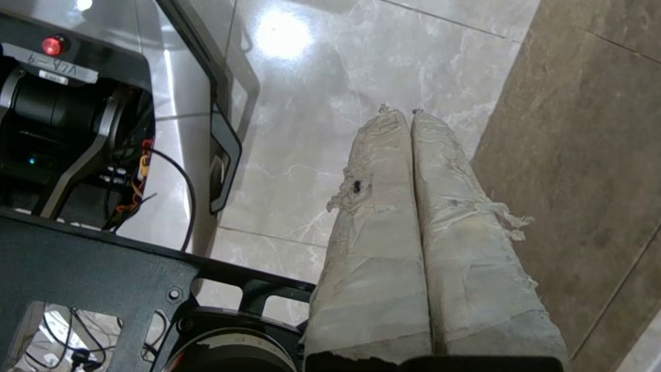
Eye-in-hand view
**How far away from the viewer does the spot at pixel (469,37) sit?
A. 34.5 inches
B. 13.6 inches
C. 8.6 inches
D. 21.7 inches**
A

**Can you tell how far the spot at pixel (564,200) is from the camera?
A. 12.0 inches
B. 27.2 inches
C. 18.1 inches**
B

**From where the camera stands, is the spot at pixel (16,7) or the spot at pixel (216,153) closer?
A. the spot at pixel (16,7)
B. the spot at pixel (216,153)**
A

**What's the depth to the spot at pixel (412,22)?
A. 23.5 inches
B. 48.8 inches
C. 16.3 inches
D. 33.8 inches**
D

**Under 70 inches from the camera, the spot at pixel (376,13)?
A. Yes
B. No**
A

